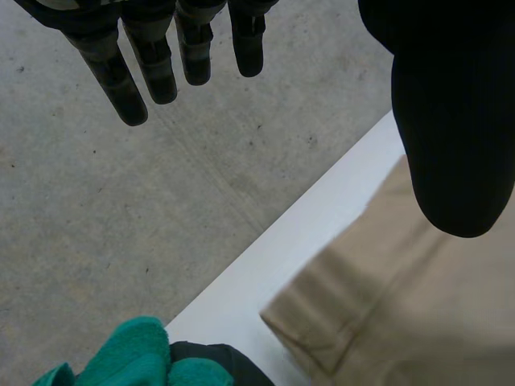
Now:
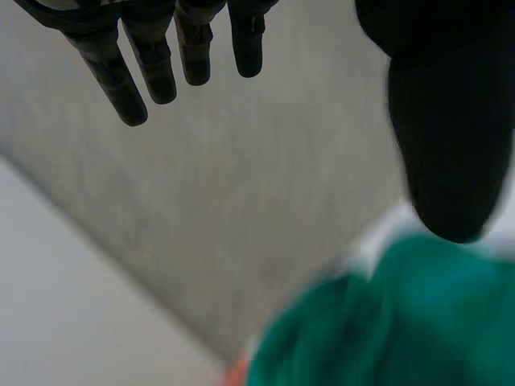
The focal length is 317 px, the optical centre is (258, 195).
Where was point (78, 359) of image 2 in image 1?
out of view
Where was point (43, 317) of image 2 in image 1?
out of view
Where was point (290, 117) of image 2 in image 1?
[104, 178]
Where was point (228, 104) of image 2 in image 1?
[33, 164]
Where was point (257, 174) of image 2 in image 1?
[66, 237]
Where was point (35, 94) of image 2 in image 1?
out of view
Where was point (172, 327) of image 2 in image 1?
out of view
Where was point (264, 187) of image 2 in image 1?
[73, 251]
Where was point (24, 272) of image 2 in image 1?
out of view
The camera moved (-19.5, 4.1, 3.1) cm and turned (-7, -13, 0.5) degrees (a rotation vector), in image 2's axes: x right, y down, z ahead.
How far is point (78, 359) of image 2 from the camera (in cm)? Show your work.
Same point in image 1: out of view, so can't triangulate
Depth ≈ 41.6 cm
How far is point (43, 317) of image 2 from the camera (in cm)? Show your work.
Same point in image 1: out of view, so can't triangulate
Depth ≈ 41.8 cm
